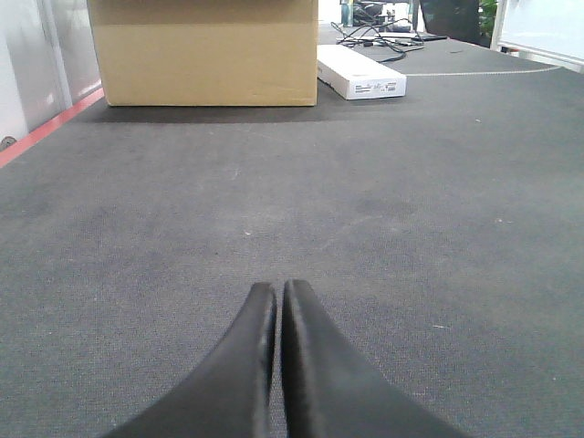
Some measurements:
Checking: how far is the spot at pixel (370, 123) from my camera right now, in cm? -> 84.5 centimeters.
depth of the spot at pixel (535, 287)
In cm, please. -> 36.9 centimeters.
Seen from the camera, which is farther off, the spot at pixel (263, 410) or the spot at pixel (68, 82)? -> The spot at pixel (68, 82).
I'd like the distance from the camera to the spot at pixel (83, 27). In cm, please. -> 117.4 centimeters.
